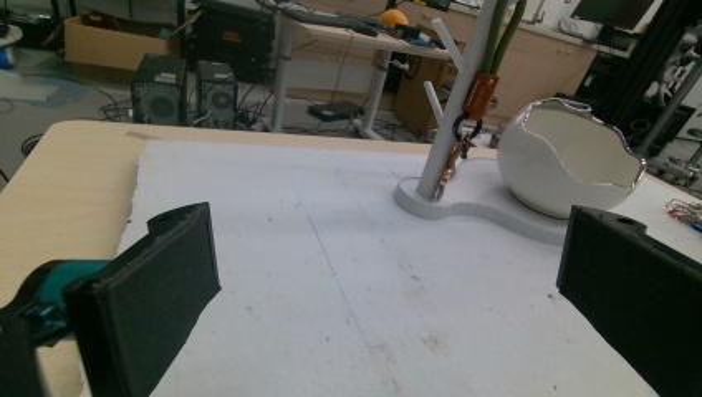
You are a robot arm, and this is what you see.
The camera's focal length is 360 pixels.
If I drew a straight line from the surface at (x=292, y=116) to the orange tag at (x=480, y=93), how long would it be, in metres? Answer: 2.090 metres.
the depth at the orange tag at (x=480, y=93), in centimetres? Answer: 28.9 centimetres.
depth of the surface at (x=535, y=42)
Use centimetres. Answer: 290.9 centimetres.
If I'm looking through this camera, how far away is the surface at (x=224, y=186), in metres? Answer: 0.312 metres.
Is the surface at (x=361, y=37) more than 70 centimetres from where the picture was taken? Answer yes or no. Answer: Yes.
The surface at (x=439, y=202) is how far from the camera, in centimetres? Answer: 34.7 centimetres.
